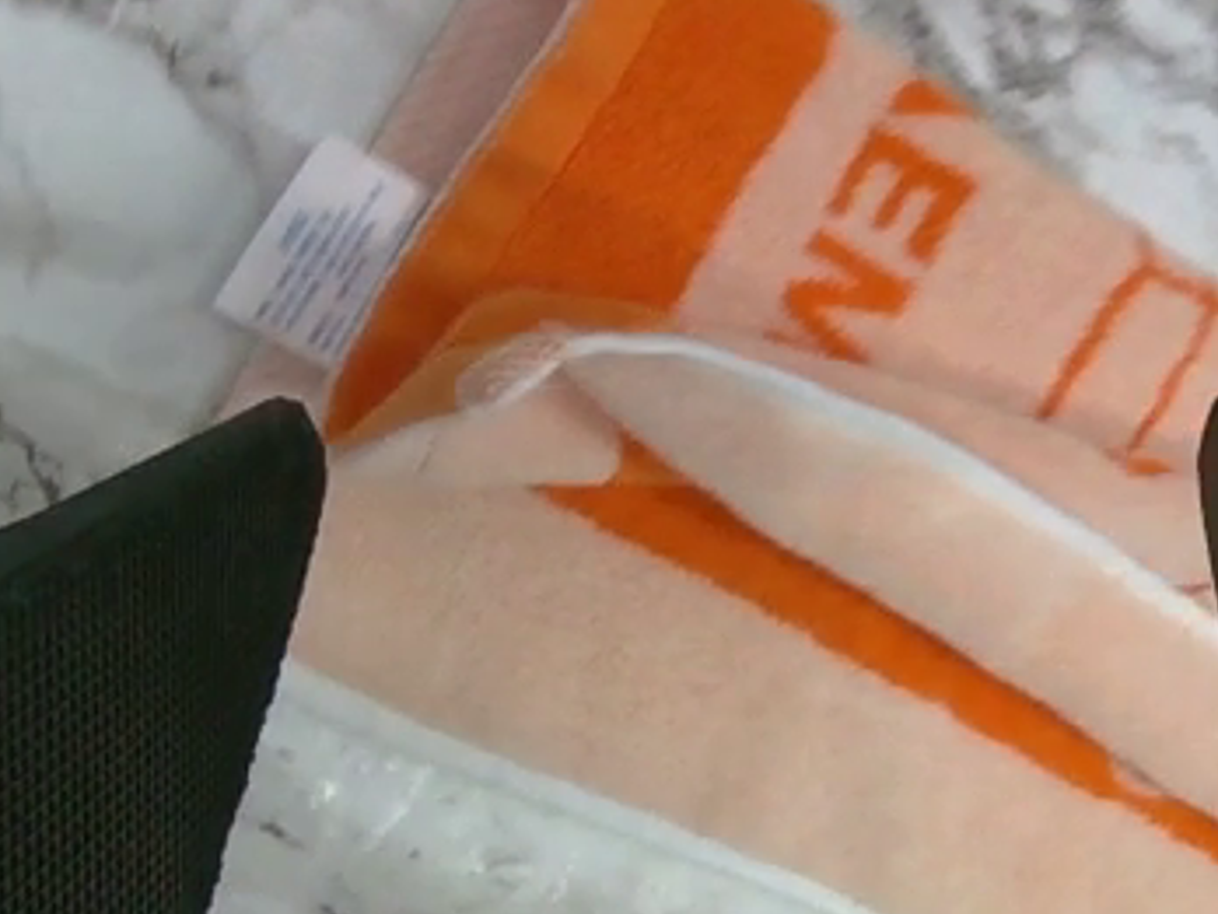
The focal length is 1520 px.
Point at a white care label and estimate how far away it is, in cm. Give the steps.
Location: (309, 274)
Opposite edges: (274, 337), (376, 161)
Apparent span = sqrt((376 - 274)^2 + (337 - 161)^2) = 203 px
Physical span: about 3.5 cm
Depth = focal length * physical span / apparent span = 1520 * 3.5 / 203 = 26.2 cm
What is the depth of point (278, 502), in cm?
13.6
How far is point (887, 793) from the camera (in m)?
0.336
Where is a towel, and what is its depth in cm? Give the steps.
Location: (761, 555)
Opposite edges: (712, 838), (1054, 175)
Apparent span = sqrt((1054 - 712)^2 + (838 - 175)^2) = 746 px
Physical span: about 15.7 cm
Depth = focal length * physical span / apparent span = 1520 * 15.7 / 746 = 32.0 cm
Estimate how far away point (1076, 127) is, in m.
0.349
